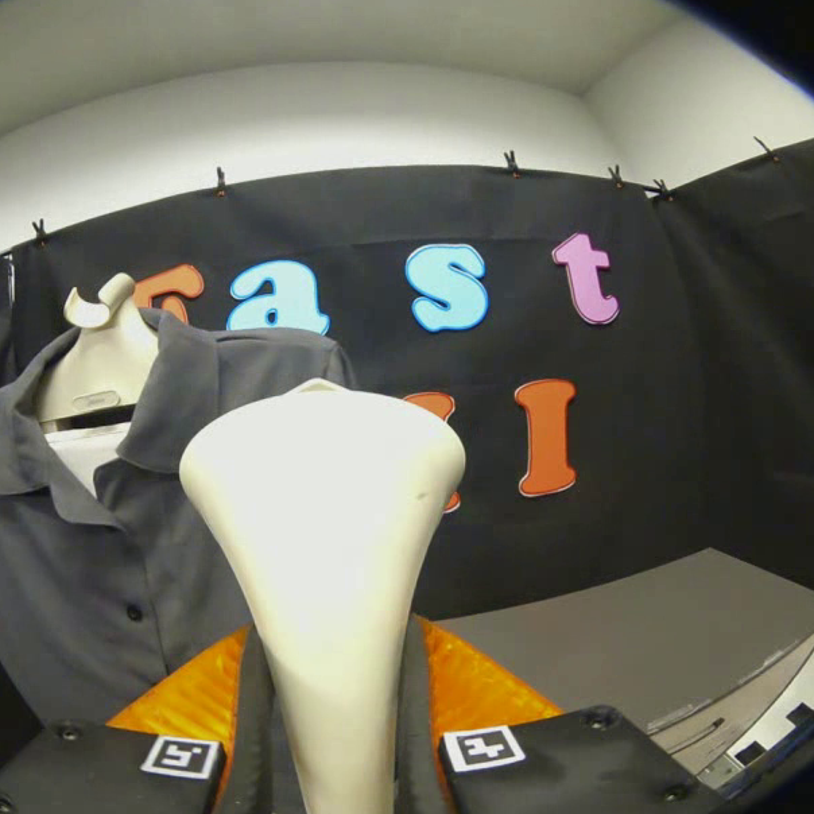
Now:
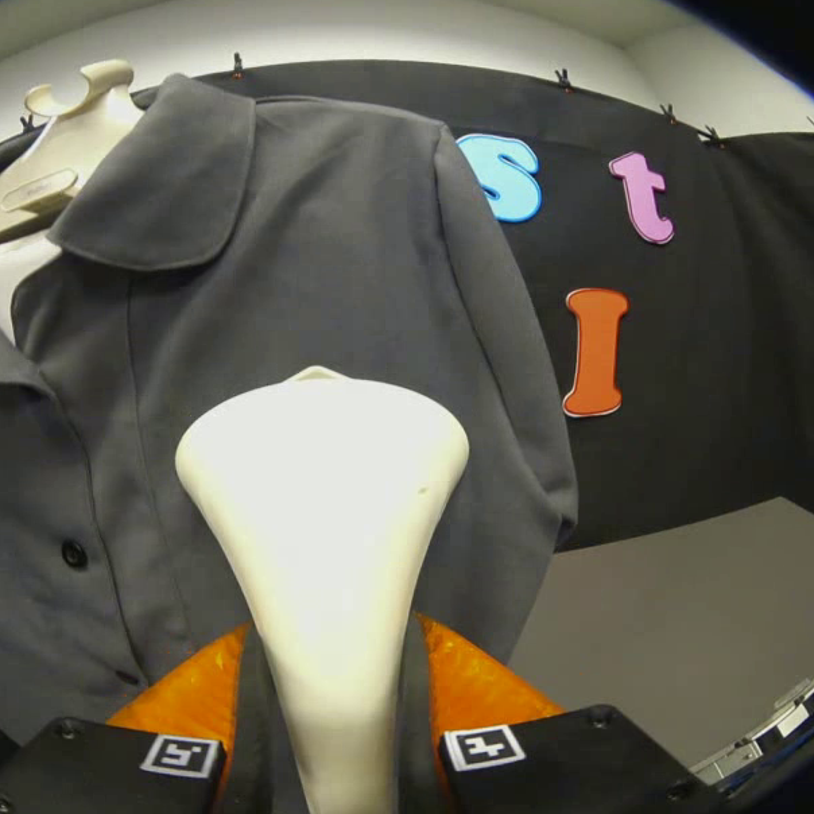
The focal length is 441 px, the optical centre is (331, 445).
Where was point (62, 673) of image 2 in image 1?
[114, 690]
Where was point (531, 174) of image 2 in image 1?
[478, 279]
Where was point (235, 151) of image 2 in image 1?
[208, 396]
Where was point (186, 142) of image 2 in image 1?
[181, 391]
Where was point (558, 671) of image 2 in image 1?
hidden
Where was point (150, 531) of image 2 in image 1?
[177, 601]
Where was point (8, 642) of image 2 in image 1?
[78, 670]
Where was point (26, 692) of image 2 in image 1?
[83, 707]
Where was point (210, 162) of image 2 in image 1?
[196, 404]
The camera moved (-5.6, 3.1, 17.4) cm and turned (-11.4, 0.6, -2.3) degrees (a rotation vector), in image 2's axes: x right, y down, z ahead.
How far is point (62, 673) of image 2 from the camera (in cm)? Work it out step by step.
Same point in image 1: (114, 690)
Lens distortion: too large to triangulate
Estimated depth ≈ 21.4 cm
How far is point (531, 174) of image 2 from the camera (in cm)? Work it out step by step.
Same point in image 1: (478, 279)
Lens distortion: too large to triangulate
Estimated depth ≈ 72.6 cm
